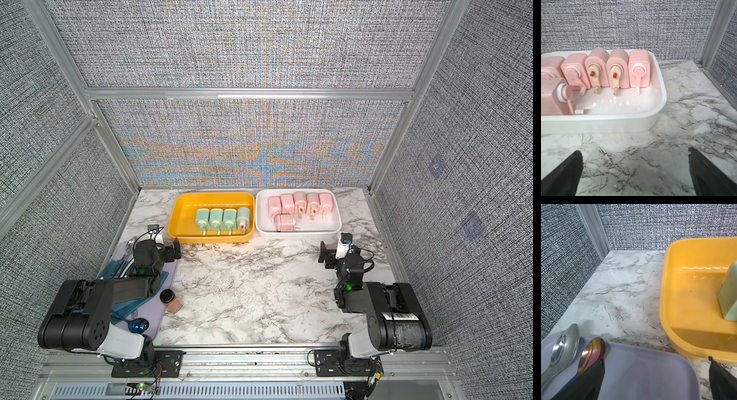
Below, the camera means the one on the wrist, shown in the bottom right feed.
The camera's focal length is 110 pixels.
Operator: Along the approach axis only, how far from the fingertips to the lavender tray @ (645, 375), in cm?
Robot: 3.1 cm
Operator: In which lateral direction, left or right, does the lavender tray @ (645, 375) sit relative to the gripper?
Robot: left
